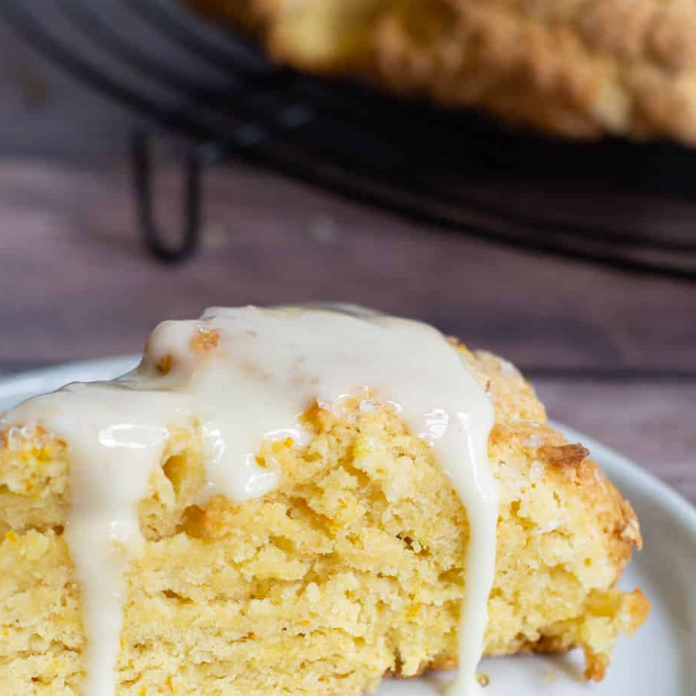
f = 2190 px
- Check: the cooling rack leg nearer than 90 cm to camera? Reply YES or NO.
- YES.
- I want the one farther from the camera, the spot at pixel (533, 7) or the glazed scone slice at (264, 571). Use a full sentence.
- Between the spot at pixel (533, 7) and the glazed scone slice at (264, 571), the object deeper in the scene is the spot at pixel (533, 7).
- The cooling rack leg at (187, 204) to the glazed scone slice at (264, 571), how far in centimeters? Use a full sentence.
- Measured point to point, the cooling rack leg at (187, 204) and the glazed scone slice at (264, 571) are 18 cm apart.
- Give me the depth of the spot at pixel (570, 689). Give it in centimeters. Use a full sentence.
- The spot at pixel (570, 689) is at a depth of 31 cm.
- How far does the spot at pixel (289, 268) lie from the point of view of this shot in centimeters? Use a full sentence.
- Seen from the camera, the spot at pixel (289, 268) lies at a depth of 46 cm.
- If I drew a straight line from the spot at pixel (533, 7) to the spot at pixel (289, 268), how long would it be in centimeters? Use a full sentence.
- The vector from the spot at pixel (533, 7) to the spot at pixel (289, 268) has a length of 7 cm.
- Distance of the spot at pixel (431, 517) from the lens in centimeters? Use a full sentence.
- Along the camera's viewing axis, the spot at pixel (431, 517) is 30 cm out.
